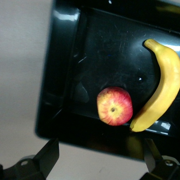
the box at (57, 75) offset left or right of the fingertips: left by 8.5 cm
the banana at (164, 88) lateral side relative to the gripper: right
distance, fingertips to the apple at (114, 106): 9.9 cm
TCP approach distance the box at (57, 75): 10.2 cm
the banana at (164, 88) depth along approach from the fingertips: 12.0 cm
